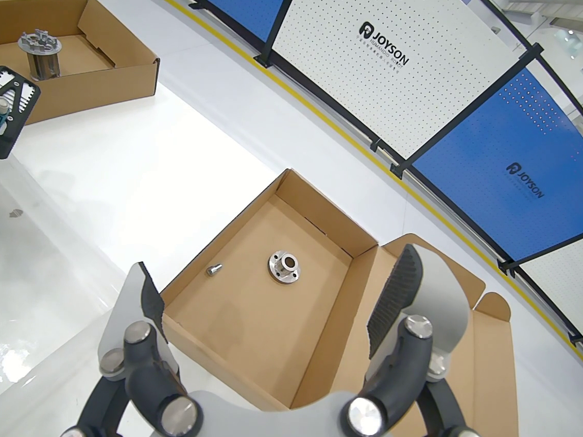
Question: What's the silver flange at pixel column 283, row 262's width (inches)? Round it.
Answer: Just about 2 in.

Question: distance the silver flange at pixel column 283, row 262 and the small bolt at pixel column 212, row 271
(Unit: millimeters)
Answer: Around 104 mm, point to point.

